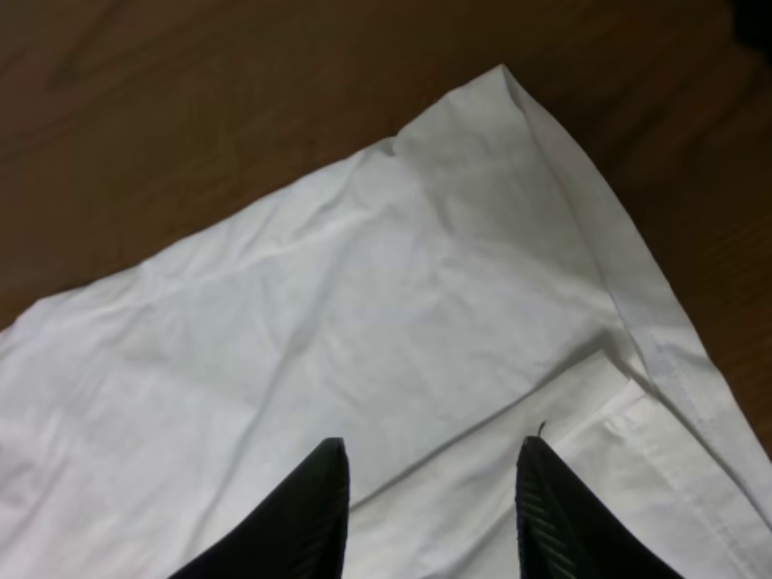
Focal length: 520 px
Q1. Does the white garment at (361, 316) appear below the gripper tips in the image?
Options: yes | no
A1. no

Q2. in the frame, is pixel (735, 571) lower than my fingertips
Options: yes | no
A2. yes

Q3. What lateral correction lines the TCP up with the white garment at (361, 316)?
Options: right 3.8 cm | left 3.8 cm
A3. left 3.8 cm

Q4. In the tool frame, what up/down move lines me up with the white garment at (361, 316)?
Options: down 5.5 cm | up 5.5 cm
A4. down 5.5 cm

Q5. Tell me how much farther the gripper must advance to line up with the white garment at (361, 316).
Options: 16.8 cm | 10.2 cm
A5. 16.8 cm

